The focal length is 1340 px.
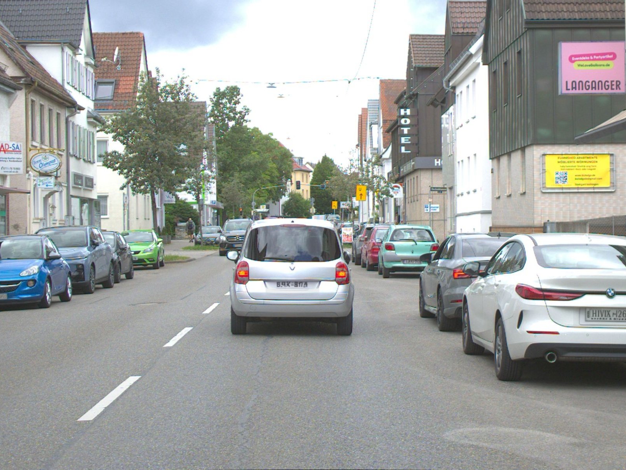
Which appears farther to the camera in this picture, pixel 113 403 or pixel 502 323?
pixel 502 323

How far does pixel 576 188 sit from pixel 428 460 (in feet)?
96.4

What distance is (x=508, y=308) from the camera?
43.3 ft

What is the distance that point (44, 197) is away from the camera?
45.8 meters

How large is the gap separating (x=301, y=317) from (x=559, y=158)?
21542 mm

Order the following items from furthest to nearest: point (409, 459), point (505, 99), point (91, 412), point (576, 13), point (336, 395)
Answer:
point (505, 99) → point (576, 13) → point (336, 395) → point (91, 412) → point (409, 459)

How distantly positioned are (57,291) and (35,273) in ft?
1.88

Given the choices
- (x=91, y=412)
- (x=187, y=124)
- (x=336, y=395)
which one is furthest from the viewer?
(x=187, y=124)

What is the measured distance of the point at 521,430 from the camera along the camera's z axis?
10.0 metres

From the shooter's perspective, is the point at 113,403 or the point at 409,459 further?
the point at 113,403

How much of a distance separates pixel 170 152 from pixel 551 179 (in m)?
22.1

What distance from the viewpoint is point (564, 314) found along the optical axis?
39.8 ft

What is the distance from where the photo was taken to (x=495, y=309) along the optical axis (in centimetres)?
1404

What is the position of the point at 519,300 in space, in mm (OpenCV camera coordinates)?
(1942, 609, 12618)

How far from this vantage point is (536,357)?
1236cm

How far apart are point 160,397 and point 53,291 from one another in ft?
49.1

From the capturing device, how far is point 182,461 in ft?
28.6

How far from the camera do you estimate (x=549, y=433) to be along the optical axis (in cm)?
996

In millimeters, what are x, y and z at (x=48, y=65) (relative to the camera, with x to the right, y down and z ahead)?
(-10337, -6587, 52423)

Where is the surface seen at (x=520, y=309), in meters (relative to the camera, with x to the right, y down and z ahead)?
(1.95, 0.70, 12.62)

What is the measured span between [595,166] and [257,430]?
28.8 m

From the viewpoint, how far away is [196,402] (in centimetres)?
1153

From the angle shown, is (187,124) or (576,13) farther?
(187,124)
